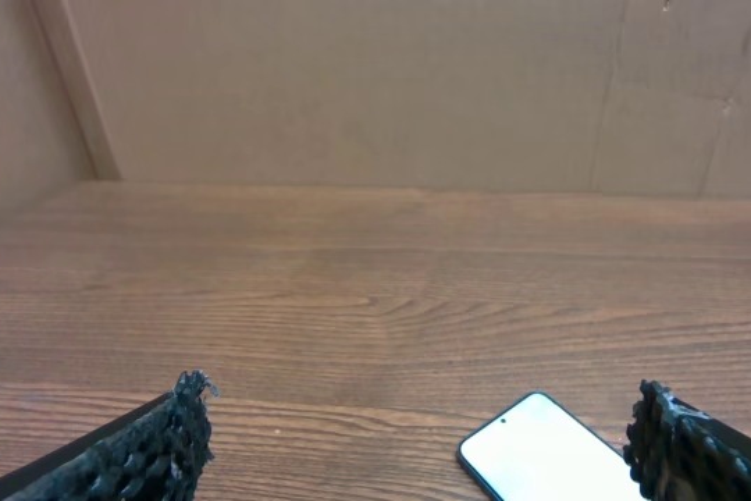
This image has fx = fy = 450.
Does the phone at (x=533, y=457) lie closer than 140 mm to the tips of the claw? Answer yes or no.
No
